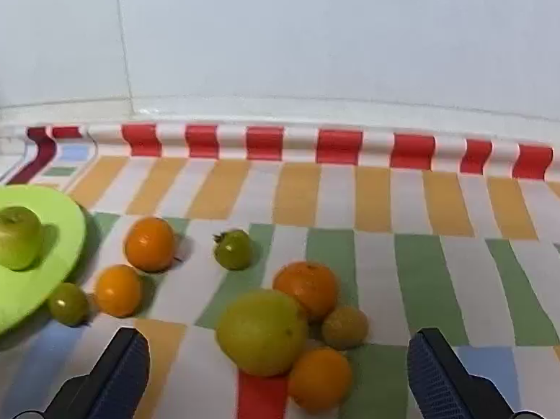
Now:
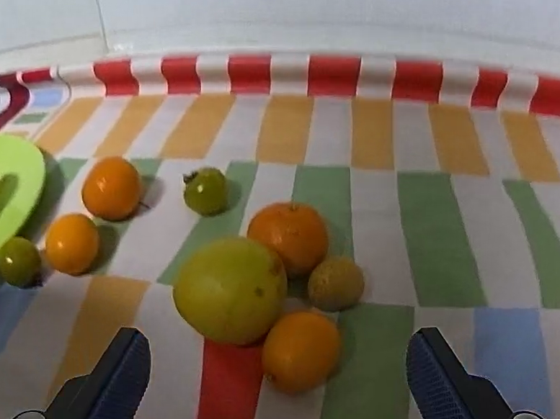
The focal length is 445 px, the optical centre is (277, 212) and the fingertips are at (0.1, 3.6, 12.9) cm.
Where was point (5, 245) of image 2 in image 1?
[56, 289]
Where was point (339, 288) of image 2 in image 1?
[348, 331]
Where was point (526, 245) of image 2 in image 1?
[503, 294]
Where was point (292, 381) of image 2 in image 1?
[313, 401]
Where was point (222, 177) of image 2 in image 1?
[246, 237]
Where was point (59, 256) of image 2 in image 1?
[108, 301]
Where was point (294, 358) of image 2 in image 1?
[316, 385]
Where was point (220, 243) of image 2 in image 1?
[252, 294]
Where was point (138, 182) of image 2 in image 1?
[173, 239]
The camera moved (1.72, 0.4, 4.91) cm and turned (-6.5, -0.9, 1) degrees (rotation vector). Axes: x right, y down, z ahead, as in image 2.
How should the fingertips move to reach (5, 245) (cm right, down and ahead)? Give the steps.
Same point in image 1: (56, 289)
Lens distortion: too large to triangulate
Depth: about 22.5 cm
Right of the camera: about -15.9 cm
Down from the camera: about 1.9 cm
From the fingertips = (right, down, depth) - fingertips = (-15.9, 1.9, 22.5) - (0.1, 3.6, 12.9) = (-16.0, -1.7, 9.6) cm
Between the fingers? no
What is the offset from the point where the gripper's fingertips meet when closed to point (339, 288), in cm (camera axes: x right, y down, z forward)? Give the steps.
Same point in image 1: (348, 331)
Lens distortion: too large to triangulate
Depth: about 20.4 cm
Right of the camera = (x - centre x) * depth / focal length = (339 - 277) * 20.4 / 445 = 2.8 cm
Down from the camera = (y - centre y) * depth / focal length = (288 - 212) * 20.4 / 445 = 3.5 cm
From the fingertips = (right, down, depth) - fingertips = (2.8, 3.5, 20.4) - (0.1, 3.6, 12.9) = (2.7, -0.1, 7.5) cm
Between the fingers? no
